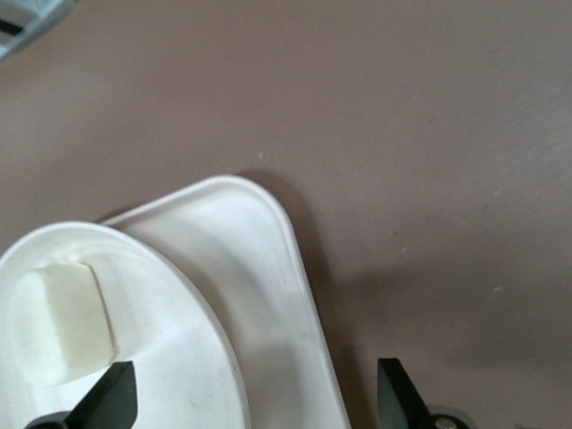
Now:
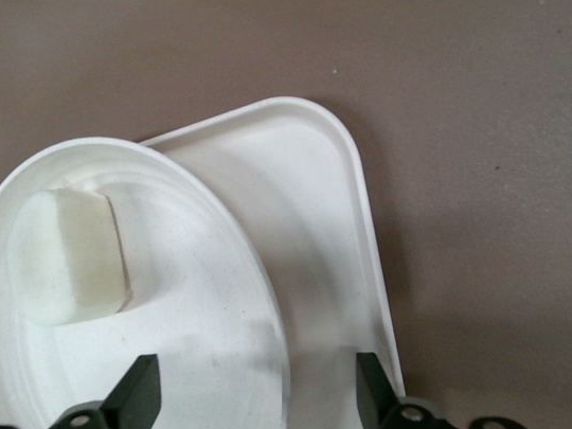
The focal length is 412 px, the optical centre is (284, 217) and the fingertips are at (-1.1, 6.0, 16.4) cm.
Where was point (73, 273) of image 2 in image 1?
[63, 341]
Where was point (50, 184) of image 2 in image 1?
[39, 261]
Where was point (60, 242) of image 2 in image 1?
[50, 315]
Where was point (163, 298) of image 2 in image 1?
[145, 351]
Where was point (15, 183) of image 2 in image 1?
[9, 262]
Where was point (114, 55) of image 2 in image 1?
[81, 143]
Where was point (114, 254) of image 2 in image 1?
[100, 316]
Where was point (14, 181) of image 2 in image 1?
[8, 261]
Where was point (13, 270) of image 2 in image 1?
[12, 341]
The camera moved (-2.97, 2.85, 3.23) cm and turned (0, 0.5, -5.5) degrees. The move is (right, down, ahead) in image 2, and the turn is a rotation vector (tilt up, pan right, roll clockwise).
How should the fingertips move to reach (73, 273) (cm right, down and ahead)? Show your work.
Match in image 1: (63, 341)
Lens distortion: small
With the camera's turn undone = (63, 341) rotated by (0, -0.5, 5.5) degrees = (47, 320)
Disparity in y = 320 - 273 = 47 px
Pixels from centre = 320 - 217 = 103 px
Depth = (focal length * move down - pixels from centre * move ahead) / disparity = (412 * 2.85 - 103 * 3.23) / 47 = (1174.2 - 332.69) / 47 = 841.51 / 47 = 17.9 cm
Right of the camera = (x - centre x) * depth / focal length = (73 - 284) * 17.9 / 412 = -9.2 cm
Down from the camera = (y - centre y) * depth / focal length = (273 - 217) * 17.9 / 412 = 2.4 cm
From the fingertips = (right, down, depth) - fingertips = (-9.2, 2.4, 17.9) - (-1.1, 6.0, 16.4) = (-8.1, -3.6, 1.5) cm
If I closed now, would that point be between the fingertips? no
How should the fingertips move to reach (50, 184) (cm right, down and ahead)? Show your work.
Match in image 1: (39, 261)
Lens distortion: small
With the camera's turn undone = (39, 261) rotated by (0, -0.5, 5.5) degrees = (31, 237)
Disparity in y = 237 - 184 = 53 px
Pixels from centre = 237 - 217 = 20 px
Depth = (focal length * move down - pixels from centre * move ahead) / disparity = (412 * 2.85 - 20 * 3.23) / 53 = (1174.2 - 64.6) / 53 = 1109.6 / 53 = 20.9 cm
Right of the camera = (x - centre x) * depth / focal length = (50 - 284) * 20.9 / 412 = -11.9 cm
Down from the camera = (y - centre y) * depth / focal length = (184 - 217) * 20.9 / 412 = -1.7 cm
From the fingertips = (right, down, depth) - fingertips = (-11.9, -1.7, 20.9) - (-1.1, 6.0, 16.4) = (-10.8, -7.7, 4.5) cm
If I closed now, would that point be between the fingertips? no
